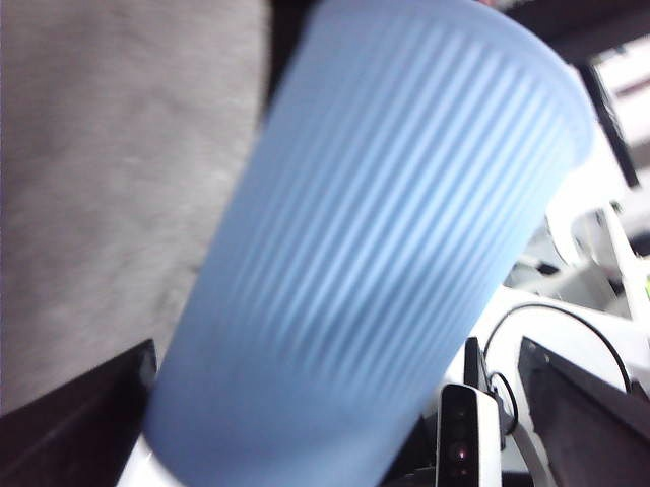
For pixel column 19, row 285 versus pixel column 379, row 202, closer to the camera is pixel column 379, row 202.
Pixel column 257, row 374 and pixel column 19, row 285 are 159 millimetres apart.
Pixel column 85, row 228 sits 224 millimetres from the camera.
The z-distance from the camera to pixel column 478, row 98 is 81 millimetres.
The camera sees pixel column 109, row 90 at a depth of 258 millimetres.
Seen from the camera, pixel column 257, row 374 lies at a depth of 89 millimetres.
The depth of pixel column 368, row 301 is 86 millimetres.
